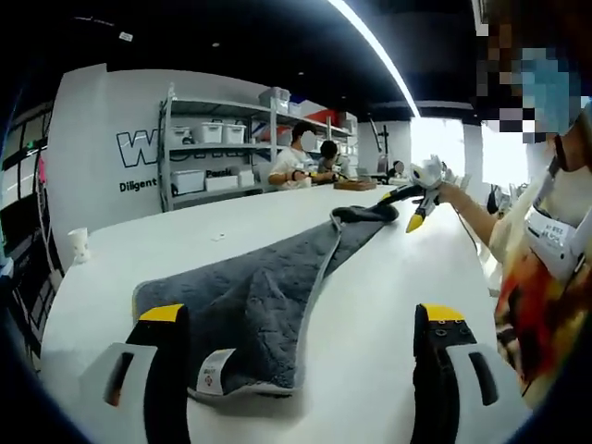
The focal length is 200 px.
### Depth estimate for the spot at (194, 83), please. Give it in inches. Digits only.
80.6

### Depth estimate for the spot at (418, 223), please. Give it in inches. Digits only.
15.1

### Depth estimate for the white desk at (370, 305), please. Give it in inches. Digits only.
8.7

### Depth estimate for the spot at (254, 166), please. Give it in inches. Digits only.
115.1

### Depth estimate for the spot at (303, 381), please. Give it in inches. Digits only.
4.9

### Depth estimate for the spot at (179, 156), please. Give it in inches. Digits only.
86.3

